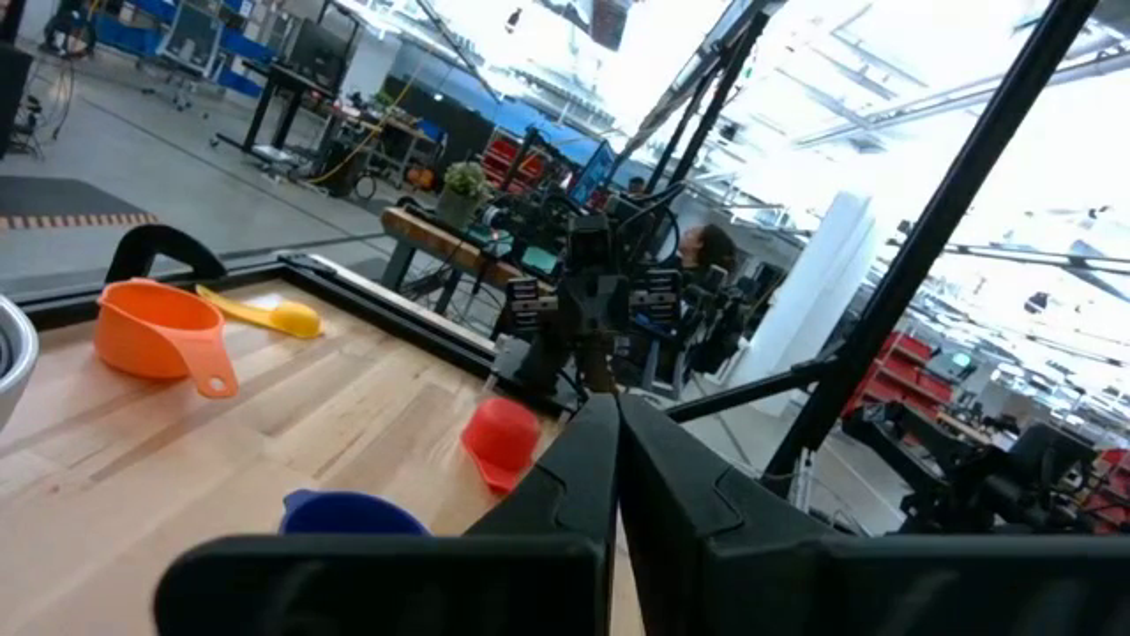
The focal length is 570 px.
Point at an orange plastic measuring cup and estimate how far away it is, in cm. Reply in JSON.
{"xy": [159, 329], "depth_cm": 40.4}
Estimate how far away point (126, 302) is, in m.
0.424
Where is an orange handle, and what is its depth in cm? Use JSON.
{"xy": [202, 350], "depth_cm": 41.2}
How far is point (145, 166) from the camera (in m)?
3.830
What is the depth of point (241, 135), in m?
5.462
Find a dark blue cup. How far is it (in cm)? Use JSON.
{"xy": [339, 511], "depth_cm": 30.4}
